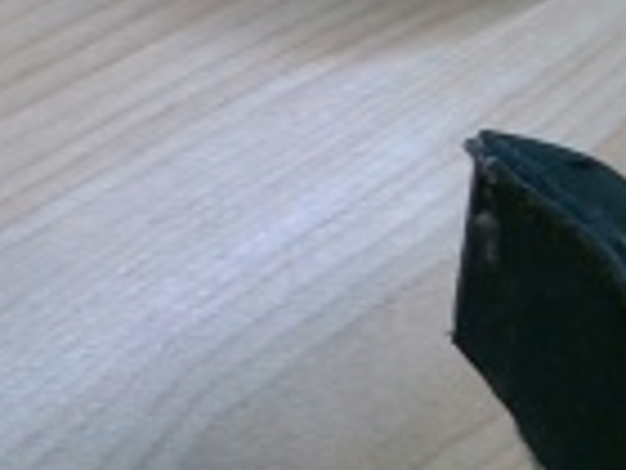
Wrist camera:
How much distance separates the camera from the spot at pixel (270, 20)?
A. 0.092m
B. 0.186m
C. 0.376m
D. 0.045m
B. 0.186m
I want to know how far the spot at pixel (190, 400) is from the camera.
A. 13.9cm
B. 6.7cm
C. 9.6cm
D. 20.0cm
A. 13.9cm
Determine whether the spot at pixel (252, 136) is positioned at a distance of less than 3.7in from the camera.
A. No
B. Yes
A. No
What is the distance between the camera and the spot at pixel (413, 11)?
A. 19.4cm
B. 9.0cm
A. 19.4cm
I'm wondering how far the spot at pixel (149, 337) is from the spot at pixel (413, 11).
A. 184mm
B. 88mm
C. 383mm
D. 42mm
B. 88mm
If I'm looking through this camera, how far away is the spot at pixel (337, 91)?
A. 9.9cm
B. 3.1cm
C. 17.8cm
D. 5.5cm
C. 17.8cm
